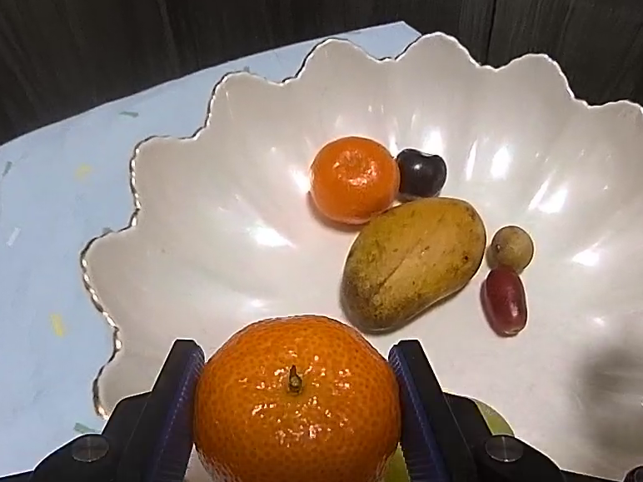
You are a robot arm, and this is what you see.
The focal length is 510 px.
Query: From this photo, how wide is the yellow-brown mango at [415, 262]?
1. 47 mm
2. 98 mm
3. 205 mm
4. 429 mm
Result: 1
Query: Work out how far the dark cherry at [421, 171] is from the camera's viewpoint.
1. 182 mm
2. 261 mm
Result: 2
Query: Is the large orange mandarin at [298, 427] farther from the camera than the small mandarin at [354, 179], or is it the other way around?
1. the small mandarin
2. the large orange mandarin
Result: 1
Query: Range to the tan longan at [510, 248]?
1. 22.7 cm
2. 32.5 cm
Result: 1
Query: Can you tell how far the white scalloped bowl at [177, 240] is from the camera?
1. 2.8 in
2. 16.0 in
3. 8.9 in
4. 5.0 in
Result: 3
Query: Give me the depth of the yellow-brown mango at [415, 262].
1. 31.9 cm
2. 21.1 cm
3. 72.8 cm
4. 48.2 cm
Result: 2
